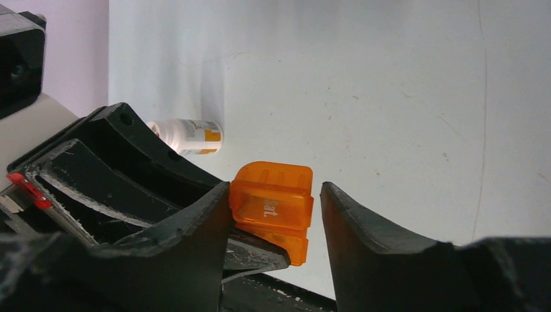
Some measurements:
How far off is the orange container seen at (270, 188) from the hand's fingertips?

1.5cm

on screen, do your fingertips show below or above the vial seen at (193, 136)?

below

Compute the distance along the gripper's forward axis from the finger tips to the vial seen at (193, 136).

17.9cm

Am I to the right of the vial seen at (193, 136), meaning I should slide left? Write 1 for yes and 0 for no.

1

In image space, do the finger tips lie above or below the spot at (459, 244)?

above

